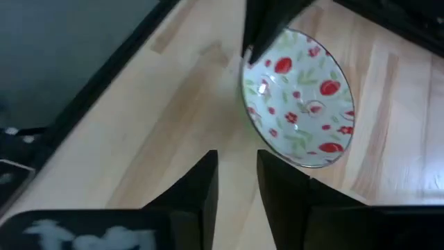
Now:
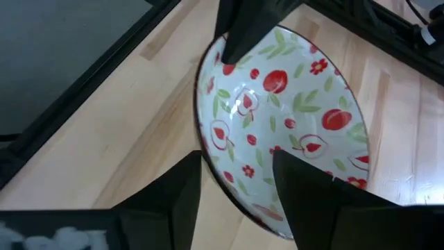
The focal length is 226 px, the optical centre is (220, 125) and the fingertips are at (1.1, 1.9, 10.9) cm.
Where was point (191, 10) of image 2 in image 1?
[193, 6]
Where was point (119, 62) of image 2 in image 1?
[132, 56]
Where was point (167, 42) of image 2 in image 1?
[175, 35]
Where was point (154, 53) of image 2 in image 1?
[163, 47]
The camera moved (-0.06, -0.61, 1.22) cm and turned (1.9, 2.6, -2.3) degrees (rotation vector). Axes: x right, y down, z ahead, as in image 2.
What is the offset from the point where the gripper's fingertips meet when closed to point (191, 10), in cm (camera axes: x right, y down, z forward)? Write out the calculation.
In image 1: (193, 6)
Lens distortion: small
With the camera's turn undone = (193, 6) rotated by (-1.9, -2.6, 2.3) degrees = (188, 14)
Shift in y = 14 - 10 = 4 px, too small to triangulate
Estimated depth ≈ 30.1 cm
Right of the camera = (x - centre x) · depth / focal length = (191 - 220) · 30.1 / 226 = -3.9 cm
Down from the camera = (y - centre y) · depth / focal length = (10 - 125) · 30.1 / 226 = -15.3 cm
From the fingertips = (right, down, depth) - fingertips = (-3.9, -15.3, 30.1) - (1.1, 1.9, 10.9) = (-5.0, -17.2, 19.2) cm
Between the fingers? no
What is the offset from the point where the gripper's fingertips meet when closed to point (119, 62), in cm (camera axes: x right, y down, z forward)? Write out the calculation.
In image 1: (132, 56)
Lens distortion: small
With the camera's turn undone = (132, 56) rotated by (-1.9, -2.6, 2.3) degrees = (124, 59)
Shift in x = 124 - 119 = 5 px, too small to triangulate
Estimated depth ≈ 24.4 cm
Right of the camera = (x - centre x) · depth / focal length = (119 - 220) · 24.4 / 226 = -10.9 cm
Down from the camera = (y - centre y) · depth / focal length = (62 - 125) · 24.4 / 226 = -6.8 cm
From the fingertips = (right, down, depth) - fingertips = (-10.9, -6.8, 24.4) - (1.1, 1.9, 10.9) = (-12.0, -8.7, 13.5) cm
Between the fingers? no
